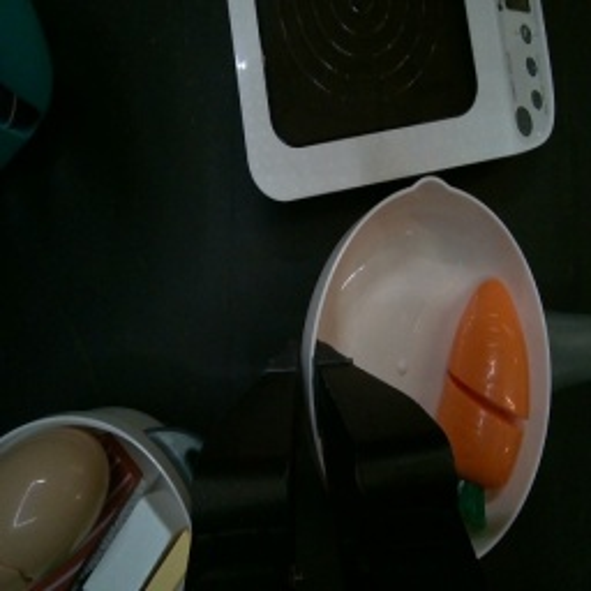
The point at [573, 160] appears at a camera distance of 20.0 cm.
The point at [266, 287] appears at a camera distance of 18.2 cm.
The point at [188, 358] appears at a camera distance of 17.9 cm.
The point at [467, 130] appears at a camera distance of 18.4 cm.
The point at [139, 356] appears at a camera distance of 17.8 cm.
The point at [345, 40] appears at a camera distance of 18.5 cm.
